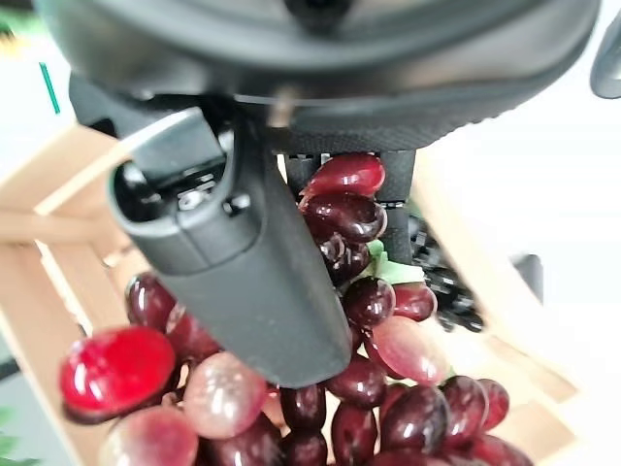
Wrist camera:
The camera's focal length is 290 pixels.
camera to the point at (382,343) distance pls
4.0 inches.

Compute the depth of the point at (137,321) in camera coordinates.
3.5 inches.

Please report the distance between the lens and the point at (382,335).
4.1 inches.

